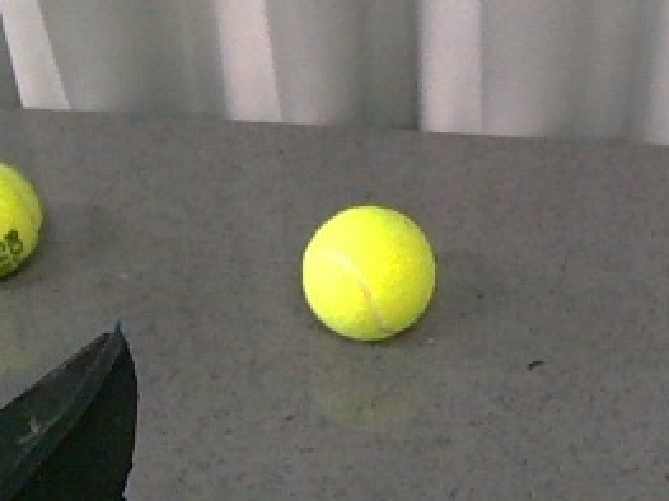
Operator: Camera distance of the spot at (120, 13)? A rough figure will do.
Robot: 72cm
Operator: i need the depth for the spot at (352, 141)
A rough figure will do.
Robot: 71cm
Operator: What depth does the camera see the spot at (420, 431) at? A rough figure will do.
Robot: 48cm
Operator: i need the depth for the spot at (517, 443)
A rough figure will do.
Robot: 47cm
